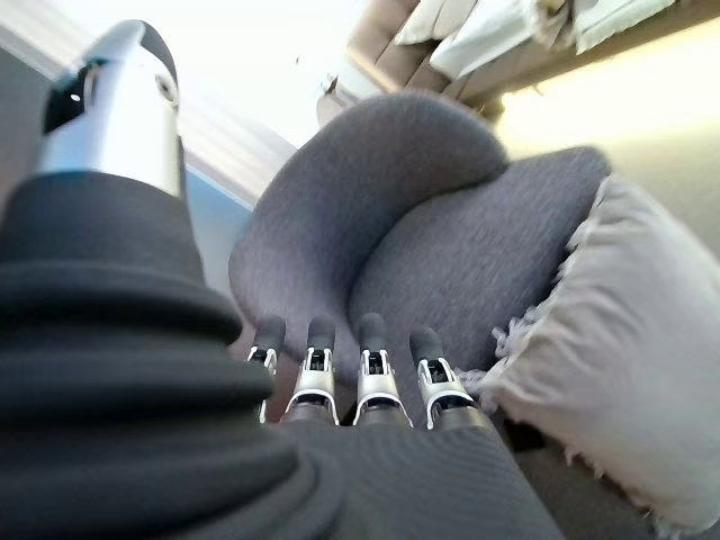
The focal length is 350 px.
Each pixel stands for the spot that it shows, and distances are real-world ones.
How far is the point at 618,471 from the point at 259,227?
0.97 m

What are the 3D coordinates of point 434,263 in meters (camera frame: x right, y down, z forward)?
(0.224, 0.036, 0.779)

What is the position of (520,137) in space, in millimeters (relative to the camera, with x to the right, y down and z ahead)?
(841, -496, 1606)

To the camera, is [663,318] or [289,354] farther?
[289,354]

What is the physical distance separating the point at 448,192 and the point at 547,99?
39.83 inches

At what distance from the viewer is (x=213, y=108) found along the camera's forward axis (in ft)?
6.31

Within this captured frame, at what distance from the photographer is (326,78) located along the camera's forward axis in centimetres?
206.1

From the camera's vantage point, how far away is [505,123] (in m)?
1.79

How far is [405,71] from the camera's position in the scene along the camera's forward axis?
86.38 inches

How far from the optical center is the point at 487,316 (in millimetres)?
598

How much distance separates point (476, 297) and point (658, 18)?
40.34 inches

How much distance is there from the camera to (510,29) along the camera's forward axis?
1.55 m

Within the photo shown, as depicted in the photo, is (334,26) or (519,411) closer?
(519,411)

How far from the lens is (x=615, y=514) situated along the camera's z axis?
62.5 cm

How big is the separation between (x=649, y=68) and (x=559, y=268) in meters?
1.03

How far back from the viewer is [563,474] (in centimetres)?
72.4

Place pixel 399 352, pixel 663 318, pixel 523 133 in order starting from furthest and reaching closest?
pixel 523 133 → pixel 399 352 → pixel 663 318

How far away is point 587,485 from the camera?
2.238ft

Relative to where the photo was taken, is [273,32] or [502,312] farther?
[273,32]

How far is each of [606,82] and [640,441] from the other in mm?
1329

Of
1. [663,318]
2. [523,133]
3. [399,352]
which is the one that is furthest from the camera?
[523,133]

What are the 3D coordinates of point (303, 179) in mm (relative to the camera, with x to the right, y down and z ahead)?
(-102, -223, 1140)

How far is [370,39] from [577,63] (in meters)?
1.22
